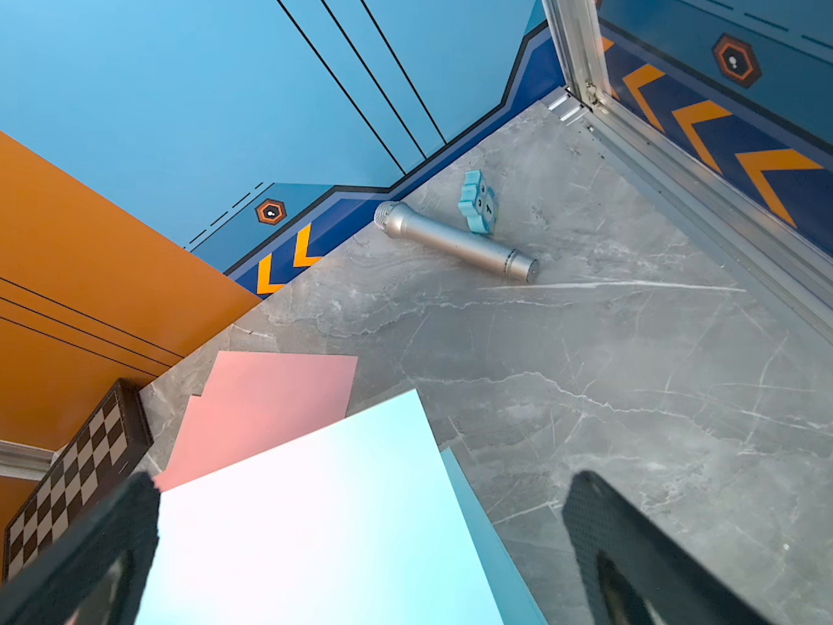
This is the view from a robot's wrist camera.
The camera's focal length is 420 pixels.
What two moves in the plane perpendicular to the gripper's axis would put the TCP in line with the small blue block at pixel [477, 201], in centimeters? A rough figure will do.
Right: 13 cm, down: 7 cm.
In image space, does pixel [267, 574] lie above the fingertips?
No.
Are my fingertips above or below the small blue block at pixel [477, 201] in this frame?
Below.
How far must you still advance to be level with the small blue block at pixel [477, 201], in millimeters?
395 mm.
